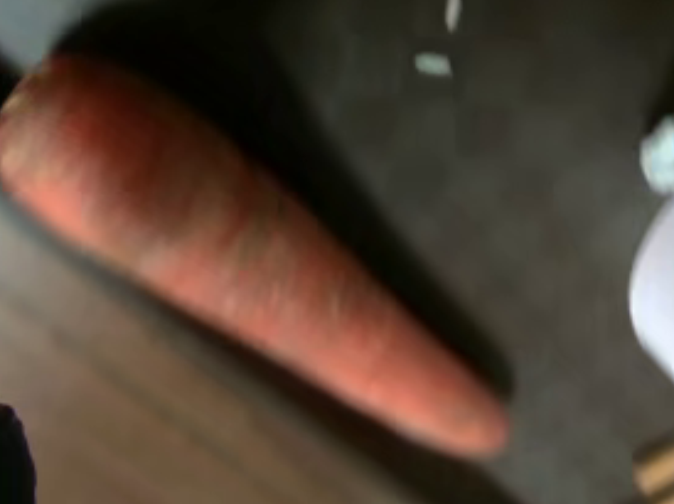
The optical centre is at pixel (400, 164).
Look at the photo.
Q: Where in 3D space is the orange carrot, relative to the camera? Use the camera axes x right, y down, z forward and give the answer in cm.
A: [-4.4, 0.0, 12.1]
